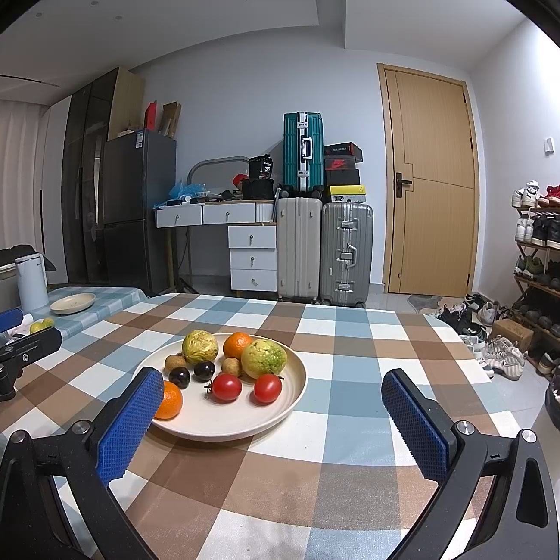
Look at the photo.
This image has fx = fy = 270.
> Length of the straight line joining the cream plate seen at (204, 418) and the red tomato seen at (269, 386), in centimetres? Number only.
7.5
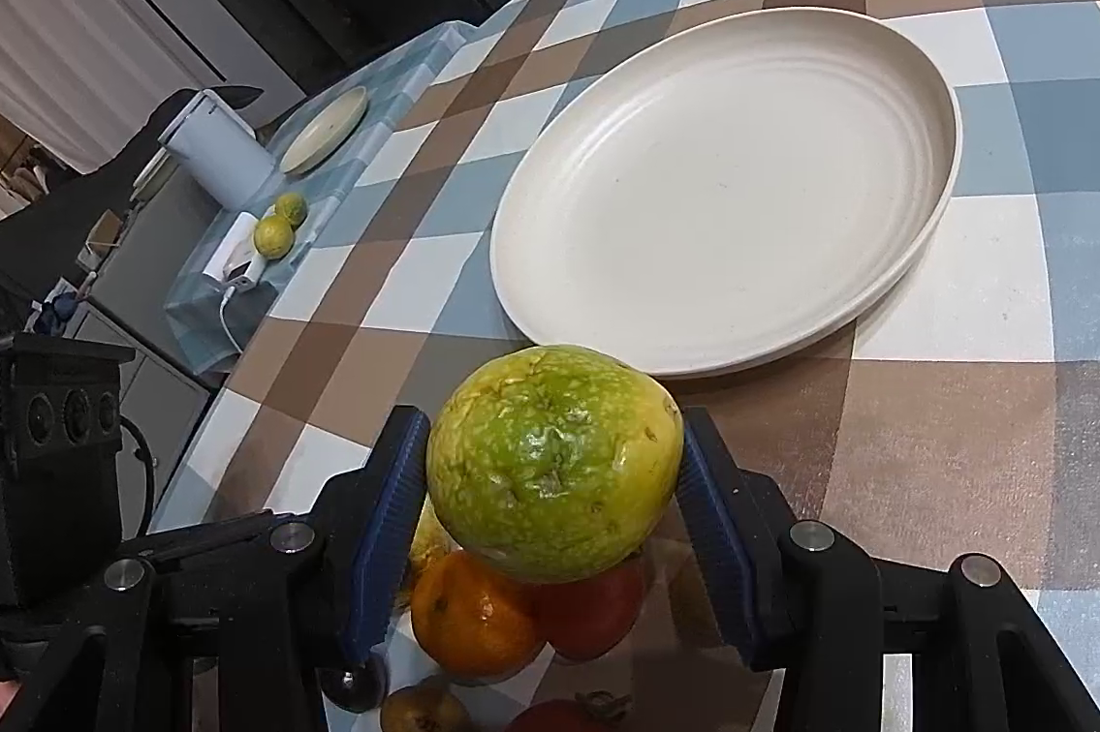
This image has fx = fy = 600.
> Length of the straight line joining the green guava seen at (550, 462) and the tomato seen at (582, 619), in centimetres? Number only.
7.4
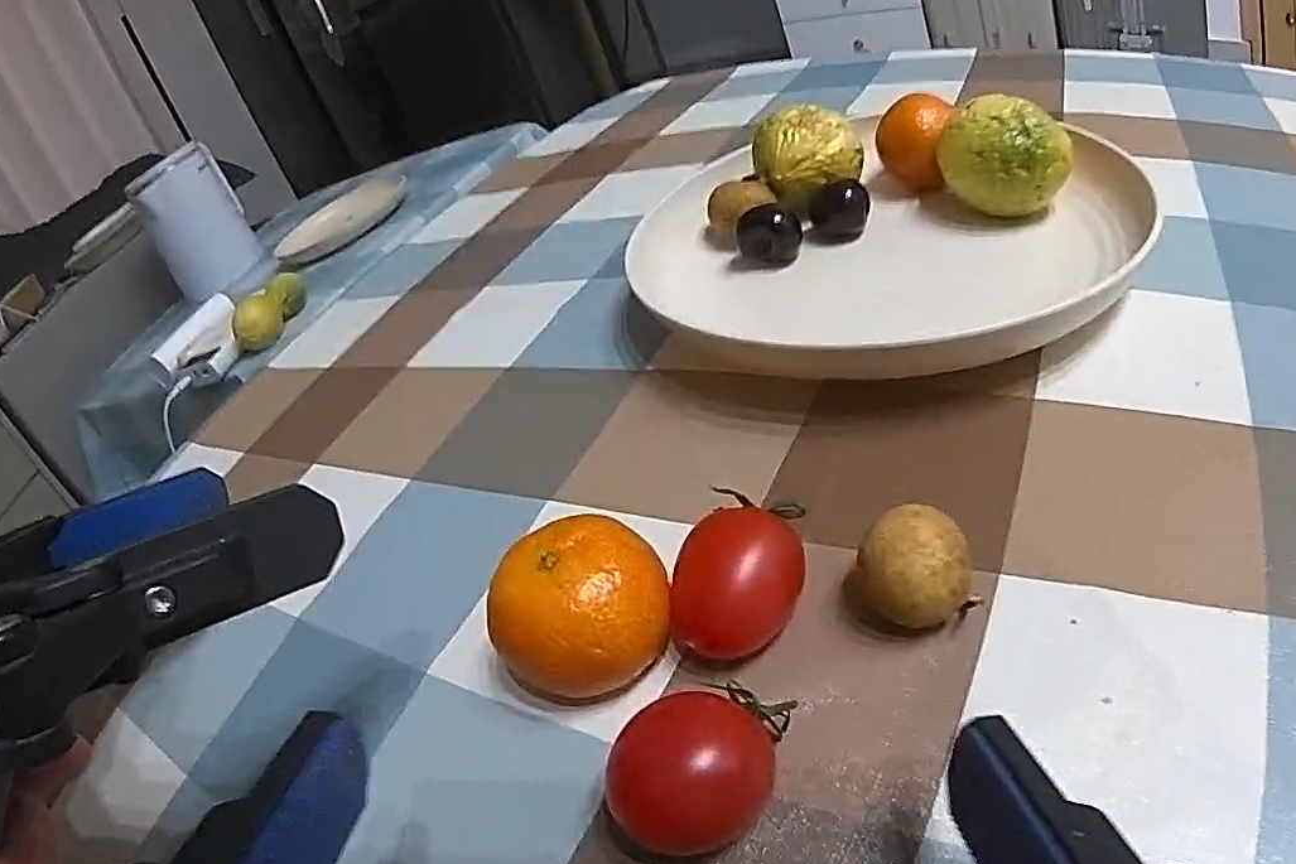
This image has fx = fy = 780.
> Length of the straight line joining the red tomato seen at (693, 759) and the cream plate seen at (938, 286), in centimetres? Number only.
18.9
